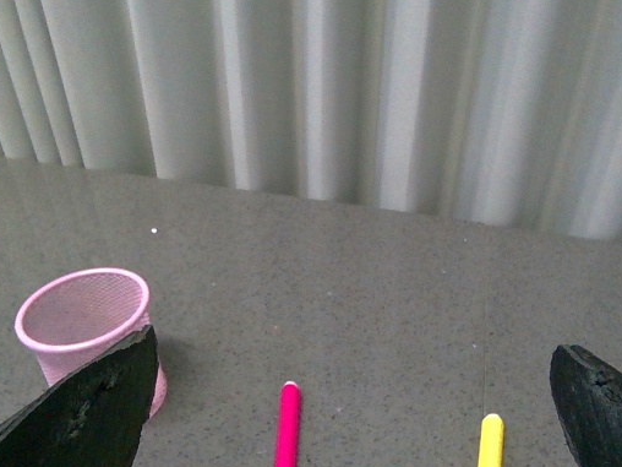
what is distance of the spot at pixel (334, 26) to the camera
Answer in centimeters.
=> Around 59.4 centimeters
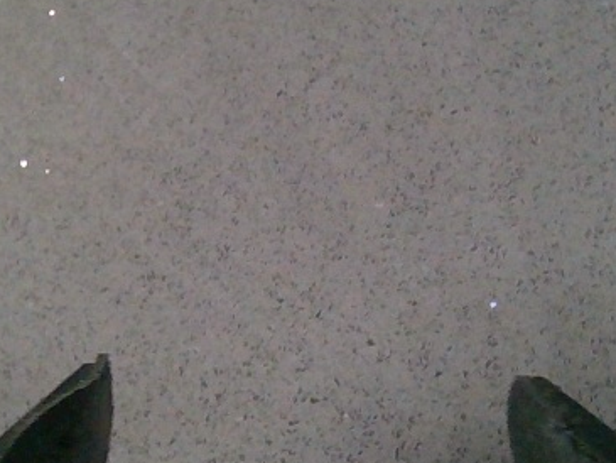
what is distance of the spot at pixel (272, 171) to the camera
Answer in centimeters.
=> Around 34.6 centimeters
